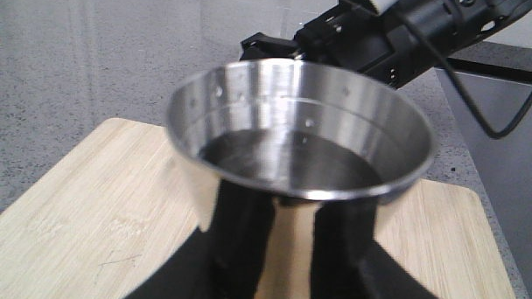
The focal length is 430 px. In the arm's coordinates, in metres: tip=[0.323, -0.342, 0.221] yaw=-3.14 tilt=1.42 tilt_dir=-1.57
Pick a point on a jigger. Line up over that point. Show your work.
Jigger: pixel (297, 137)
Where the gripper would land: (279, 232)
Gap right in the picture ≈ 0.002 m
Gap up in the picture ≈ 0.002 m
Picture right, in the arm's axes = (cos(yaw), sin(yaw)) = (cos(-3.14), sin(-3.14)) = (-1.000, -0.002)
Picture up, in the arm's axes = (-sin(yaw), cos(yaw)) = (0.002, -1.000)
Move = gap right × picture right + gap up × picture up = 0.002 × (-1.000, -0.002) + 0.002 × (0.002, -1.000) = (-0.002, -0.002) m
New position = tip + move = (0.323, -0.342) + (-0.002, -0.002) = (0.321, -0.344) m
Length of the move = √((-0.002)² + (-0.002)²) = 0.003 m
Already lined up (within 0.02 m)? 0.003 < 0.02, so yes
